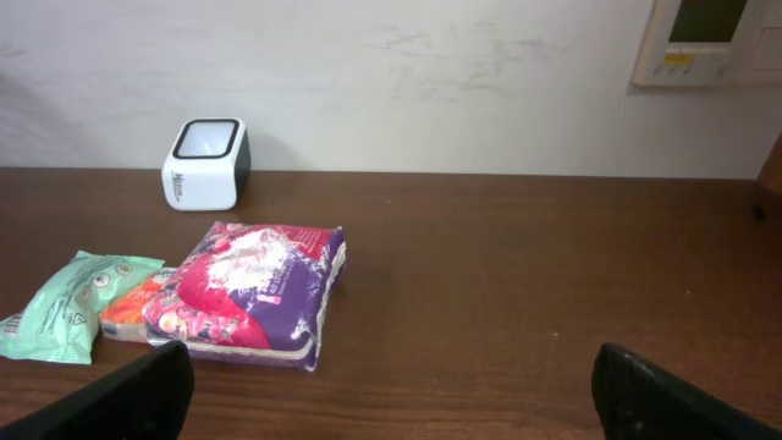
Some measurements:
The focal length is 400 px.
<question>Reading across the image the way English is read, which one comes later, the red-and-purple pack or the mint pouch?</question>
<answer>the red-and-purple pack</answer>
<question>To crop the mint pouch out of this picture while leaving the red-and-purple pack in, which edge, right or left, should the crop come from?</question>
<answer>left</answer>
